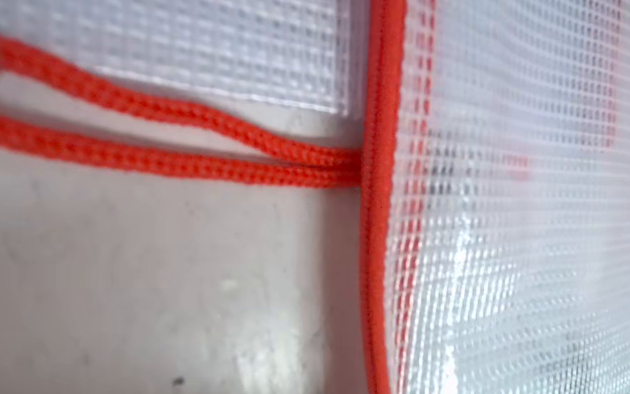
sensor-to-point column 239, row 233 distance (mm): 76
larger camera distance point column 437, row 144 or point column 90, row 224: point column 437, row 144
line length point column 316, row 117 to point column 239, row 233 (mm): 22
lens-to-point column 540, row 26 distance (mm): 107
